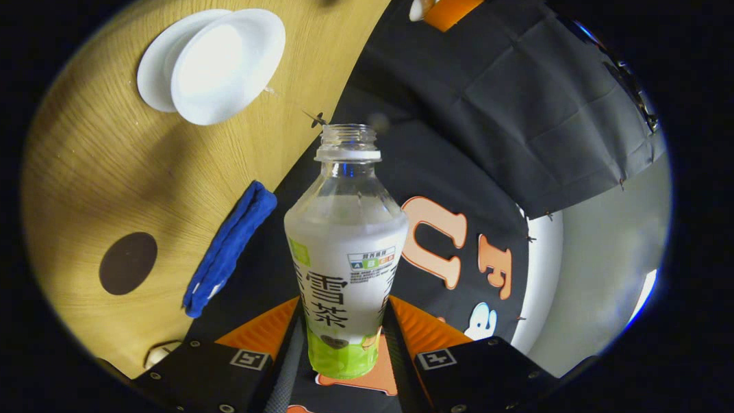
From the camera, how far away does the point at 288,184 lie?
22.87 inches

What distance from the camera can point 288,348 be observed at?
73 millimetres

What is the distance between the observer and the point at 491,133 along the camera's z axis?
2.585 feet

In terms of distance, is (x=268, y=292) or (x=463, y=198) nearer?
(x=268, y=292)

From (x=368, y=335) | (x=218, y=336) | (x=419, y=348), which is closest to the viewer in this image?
(x=419, y=348)

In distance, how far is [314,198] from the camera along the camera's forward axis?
0.090 m

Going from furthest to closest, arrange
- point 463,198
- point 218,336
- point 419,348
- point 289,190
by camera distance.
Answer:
1. point 463,198
2. point 289,190
3. point 218,336
4. point 419,348

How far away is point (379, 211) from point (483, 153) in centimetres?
101.7

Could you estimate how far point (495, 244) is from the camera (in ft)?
2.972

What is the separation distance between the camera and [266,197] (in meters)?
0.447

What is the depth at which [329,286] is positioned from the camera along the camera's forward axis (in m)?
0.086

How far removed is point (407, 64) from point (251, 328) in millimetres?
952

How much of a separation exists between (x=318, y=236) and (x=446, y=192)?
83.0 centimetres

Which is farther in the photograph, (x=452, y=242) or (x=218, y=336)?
(x=452, y=242)

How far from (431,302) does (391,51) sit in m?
1.027

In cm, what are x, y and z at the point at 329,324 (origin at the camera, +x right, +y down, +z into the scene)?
(-1.7, 6.9, 9.7)

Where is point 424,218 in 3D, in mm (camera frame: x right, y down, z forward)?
(191, 47, 713)

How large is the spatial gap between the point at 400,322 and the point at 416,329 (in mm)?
10

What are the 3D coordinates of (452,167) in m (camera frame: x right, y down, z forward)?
(0.371, -0.186, 0.888)

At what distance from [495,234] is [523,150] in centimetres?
46.5

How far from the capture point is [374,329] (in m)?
0.110

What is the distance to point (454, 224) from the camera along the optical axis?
787mm

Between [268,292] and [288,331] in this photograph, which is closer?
[288,331]
